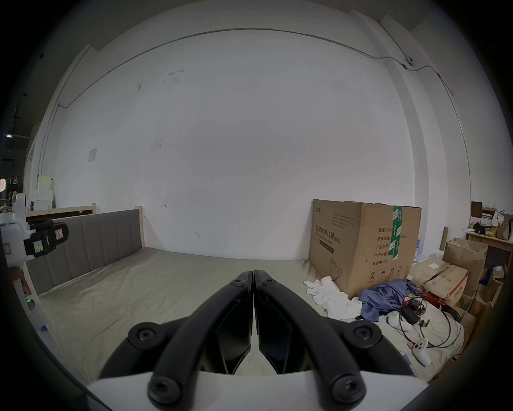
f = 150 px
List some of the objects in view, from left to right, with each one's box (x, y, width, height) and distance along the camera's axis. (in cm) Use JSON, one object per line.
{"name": "white cloth", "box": [303, 276, 59, 44], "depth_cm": 62.2}
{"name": "large brown cardboard box", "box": [309, 200, 112, 98], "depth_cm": 55.3}

